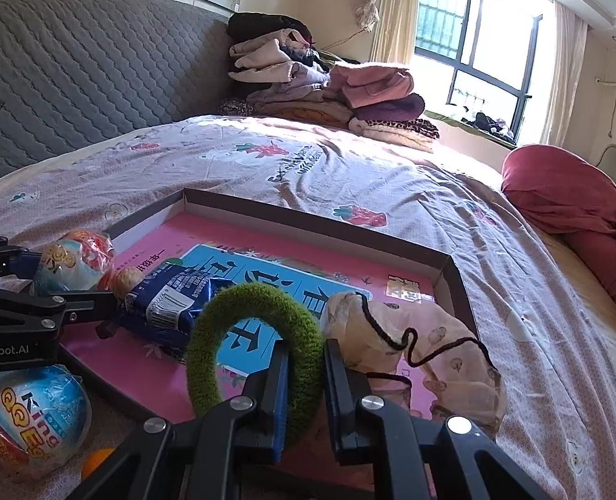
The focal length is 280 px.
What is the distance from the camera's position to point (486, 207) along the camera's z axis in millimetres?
520

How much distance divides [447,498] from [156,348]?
0.552 ft

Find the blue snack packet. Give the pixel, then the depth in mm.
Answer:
[173, 304], 150 mm

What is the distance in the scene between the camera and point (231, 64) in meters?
1.162

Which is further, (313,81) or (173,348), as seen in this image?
(313,81)

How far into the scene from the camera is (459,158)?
45.55 inches

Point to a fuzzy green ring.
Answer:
(256, 350)

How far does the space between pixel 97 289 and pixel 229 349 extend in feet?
0.304

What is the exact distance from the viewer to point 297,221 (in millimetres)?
289

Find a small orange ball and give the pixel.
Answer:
[97, 460]

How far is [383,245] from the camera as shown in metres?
0.273

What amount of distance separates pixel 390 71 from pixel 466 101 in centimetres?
247.5

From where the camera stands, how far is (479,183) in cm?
59.7

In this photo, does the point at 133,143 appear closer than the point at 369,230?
No

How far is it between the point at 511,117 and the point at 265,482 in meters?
3.861

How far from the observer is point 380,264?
27.3 cm

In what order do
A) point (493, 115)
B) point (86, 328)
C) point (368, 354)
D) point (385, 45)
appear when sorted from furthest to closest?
point (493, 115) → point (385, 45) → point (86, 328) → point (368, 354)

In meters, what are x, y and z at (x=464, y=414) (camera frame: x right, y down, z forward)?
(0.070, 0.071, 0.095)

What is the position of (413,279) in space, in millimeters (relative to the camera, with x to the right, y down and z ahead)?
(101, 27, 258)

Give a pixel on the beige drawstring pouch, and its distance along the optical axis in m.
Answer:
[417, 350], 0.105 m

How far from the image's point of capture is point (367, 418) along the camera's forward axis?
0.232 ft
